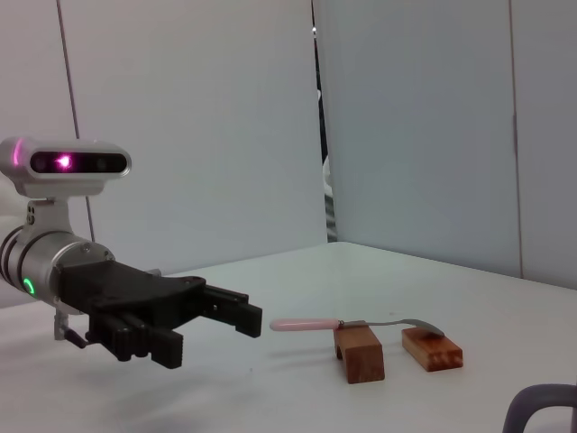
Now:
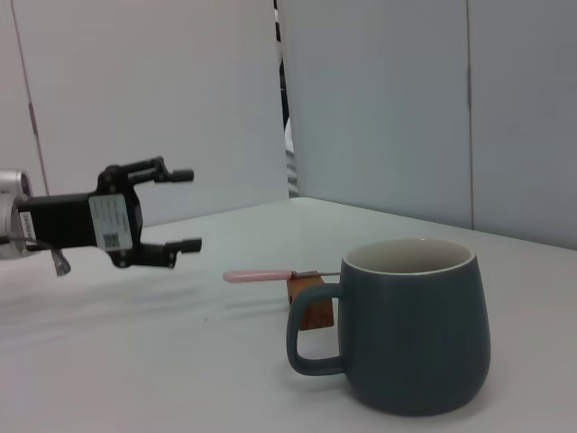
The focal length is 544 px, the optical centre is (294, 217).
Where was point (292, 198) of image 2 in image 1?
[331, 242]
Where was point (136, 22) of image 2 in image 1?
[183, 72]
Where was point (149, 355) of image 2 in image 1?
[195, 407]
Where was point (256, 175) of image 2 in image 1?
[295, 219]
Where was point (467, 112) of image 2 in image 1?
[514, 158]
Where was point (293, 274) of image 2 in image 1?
[341, 324]
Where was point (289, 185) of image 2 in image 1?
[328, 229]
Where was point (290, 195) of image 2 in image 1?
[329, 239]
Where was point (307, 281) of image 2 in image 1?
[357, 332]
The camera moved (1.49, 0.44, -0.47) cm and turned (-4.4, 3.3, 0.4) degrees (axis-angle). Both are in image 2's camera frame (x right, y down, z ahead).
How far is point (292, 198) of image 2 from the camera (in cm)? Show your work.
Same point in image 1: (331, 242)
Lens distortion: small
With the camera's turn undone = (331, 242) rotated by (4.4, -3.3, -0.4) degrees = (300, 200)
Parallax in x = 300 - 292 = 8 px, too small to triangulate
Depth by eye ≈ 105.1 cm
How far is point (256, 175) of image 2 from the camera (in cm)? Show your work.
Same point in image 1: (295, 219)
Lens distortion: small
With the camera's turn undone = (295, 219) rotated by (4.4, -3.3, -0.4) degrees = (263, 177)
Parallax in x = 263 - 256 = 7 px, too small to triangulate
Depth by eye ≈ 99.5 cm
